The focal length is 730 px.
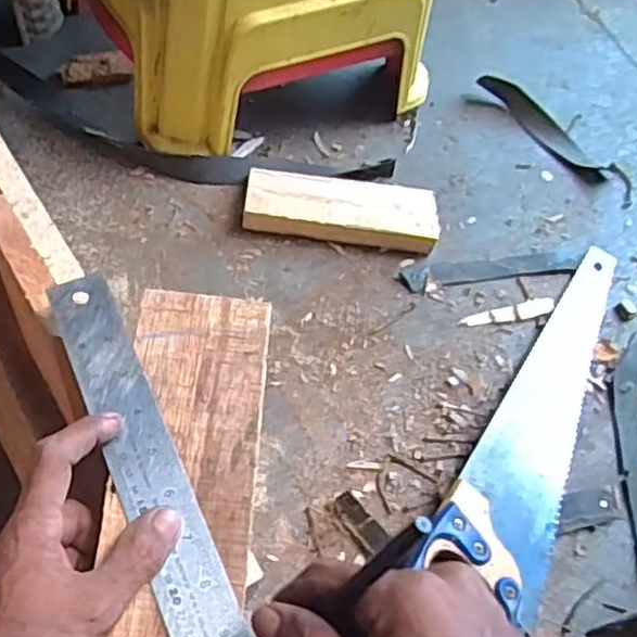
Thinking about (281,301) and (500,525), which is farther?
(281,301)

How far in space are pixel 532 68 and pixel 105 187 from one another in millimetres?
572

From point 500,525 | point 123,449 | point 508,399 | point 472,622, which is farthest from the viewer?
point 508,399

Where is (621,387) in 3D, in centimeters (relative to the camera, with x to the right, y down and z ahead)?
(29.8, 7.2, 75.6)

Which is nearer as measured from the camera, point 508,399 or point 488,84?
point 508,399

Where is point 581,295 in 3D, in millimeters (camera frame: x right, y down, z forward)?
(272, -21, 804)

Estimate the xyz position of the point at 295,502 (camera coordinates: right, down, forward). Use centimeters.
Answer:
(-2.1, 16.7, 64.9)

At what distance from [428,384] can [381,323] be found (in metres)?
0.079

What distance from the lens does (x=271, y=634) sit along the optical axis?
0.950ft

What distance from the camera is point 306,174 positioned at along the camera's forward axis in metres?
0.830

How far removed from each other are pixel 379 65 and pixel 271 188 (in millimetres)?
262

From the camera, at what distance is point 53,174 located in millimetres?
794

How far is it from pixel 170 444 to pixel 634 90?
0.843m

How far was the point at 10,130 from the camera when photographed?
813 millimetres

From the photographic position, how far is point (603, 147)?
3.074ft

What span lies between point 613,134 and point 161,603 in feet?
2.723

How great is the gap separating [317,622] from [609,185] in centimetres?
75.3

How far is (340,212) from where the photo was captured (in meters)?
0.785

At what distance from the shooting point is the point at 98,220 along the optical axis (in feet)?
2.542

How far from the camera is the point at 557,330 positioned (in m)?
0.772

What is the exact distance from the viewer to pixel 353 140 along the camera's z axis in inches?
34.94

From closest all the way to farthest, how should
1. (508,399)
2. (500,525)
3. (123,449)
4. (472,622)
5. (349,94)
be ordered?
(472,622), (123,449), (500,525), (508,399), (349,94)
